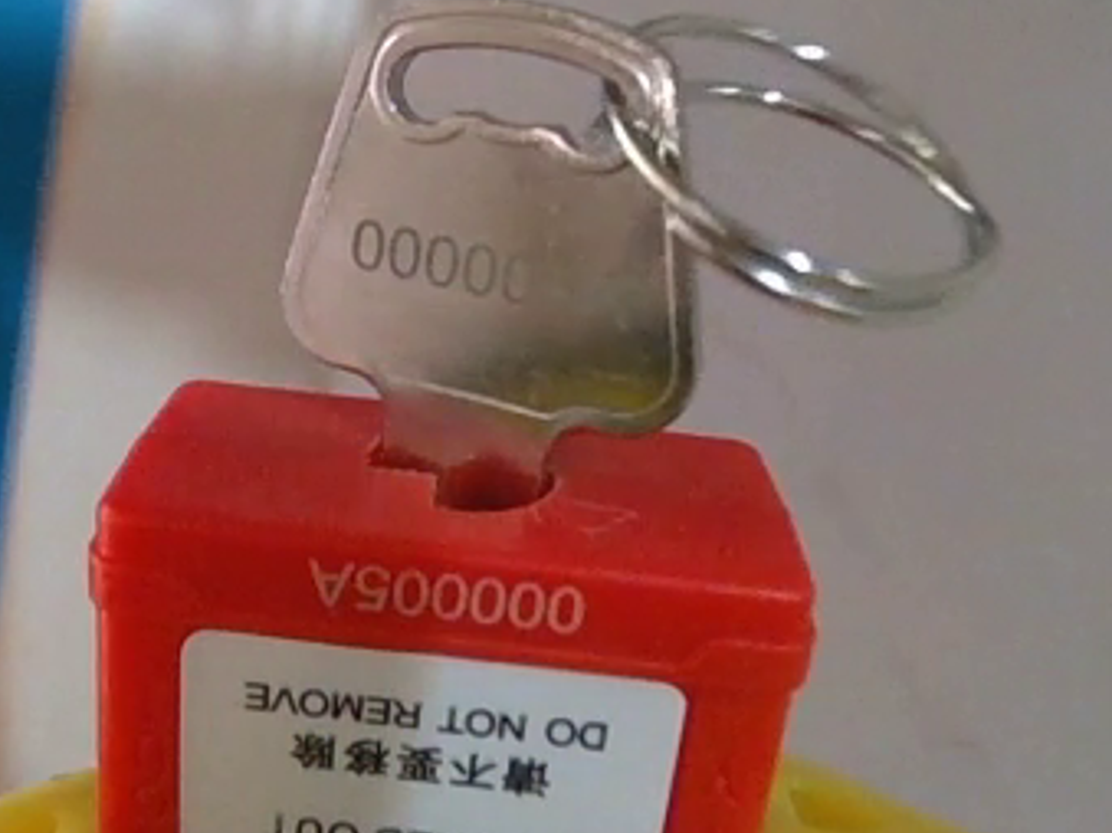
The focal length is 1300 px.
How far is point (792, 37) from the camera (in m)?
0.315
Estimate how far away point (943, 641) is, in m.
0.253
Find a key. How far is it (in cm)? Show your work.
Location: (490, 264)
Endpoints: (291, 260), (671, 241)
Size in the image = √((671 − 291)² + (260 − 241)²) = 380 px
Actual size ≈ 2.3 cm
Distance from the camera = focal length × actual size ÷ size in the image = 1300 × 2.3 ÷ 380 = 7.9 cm
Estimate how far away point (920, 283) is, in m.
0.262
